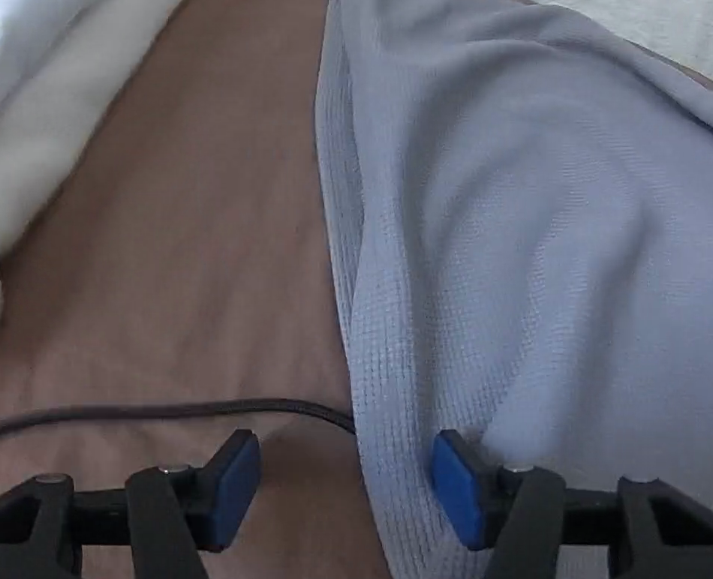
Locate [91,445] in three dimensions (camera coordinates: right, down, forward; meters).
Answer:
(-0.087, 0.050, 0.165)

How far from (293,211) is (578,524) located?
0.187m

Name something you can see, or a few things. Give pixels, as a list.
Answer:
- lavender-grey garment (561, 223)
- black cable (94, 412)

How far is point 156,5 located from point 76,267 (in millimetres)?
185

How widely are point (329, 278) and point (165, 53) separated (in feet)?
0.643

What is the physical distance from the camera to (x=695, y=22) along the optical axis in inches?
22.81

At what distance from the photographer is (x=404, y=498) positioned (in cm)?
16.5

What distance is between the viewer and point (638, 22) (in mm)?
600

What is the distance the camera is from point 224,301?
0.210 metres

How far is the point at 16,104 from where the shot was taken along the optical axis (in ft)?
0.647

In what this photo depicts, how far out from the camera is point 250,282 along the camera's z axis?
0.218 metres

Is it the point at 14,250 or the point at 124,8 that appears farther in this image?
the point at 124,8

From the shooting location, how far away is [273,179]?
25.9 centimetres

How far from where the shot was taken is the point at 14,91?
0.644 feet

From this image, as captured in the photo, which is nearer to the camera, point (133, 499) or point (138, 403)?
point (133, 499)

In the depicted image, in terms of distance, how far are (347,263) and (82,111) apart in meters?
0.146

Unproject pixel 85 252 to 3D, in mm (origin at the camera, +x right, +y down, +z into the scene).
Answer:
(-111, -17, 212)

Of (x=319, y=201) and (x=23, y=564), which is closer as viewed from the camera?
(x=23, y=564)
